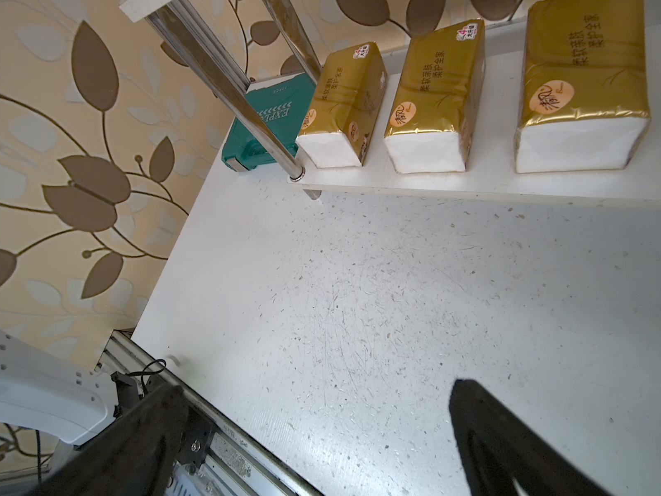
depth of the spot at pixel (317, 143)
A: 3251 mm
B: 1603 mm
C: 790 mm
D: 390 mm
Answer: D
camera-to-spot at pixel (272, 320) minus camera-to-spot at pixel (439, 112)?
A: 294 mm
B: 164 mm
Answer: B
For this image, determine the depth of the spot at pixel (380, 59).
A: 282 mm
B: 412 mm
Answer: B
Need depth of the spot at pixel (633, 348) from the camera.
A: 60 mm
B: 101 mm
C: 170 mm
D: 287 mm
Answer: D
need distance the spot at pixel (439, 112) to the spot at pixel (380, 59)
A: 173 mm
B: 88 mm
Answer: A
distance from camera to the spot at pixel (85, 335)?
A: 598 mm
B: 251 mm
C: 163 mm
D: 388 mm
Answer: A
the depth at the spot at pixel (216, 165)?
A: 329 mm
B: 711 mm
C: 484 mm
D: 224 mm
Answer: B
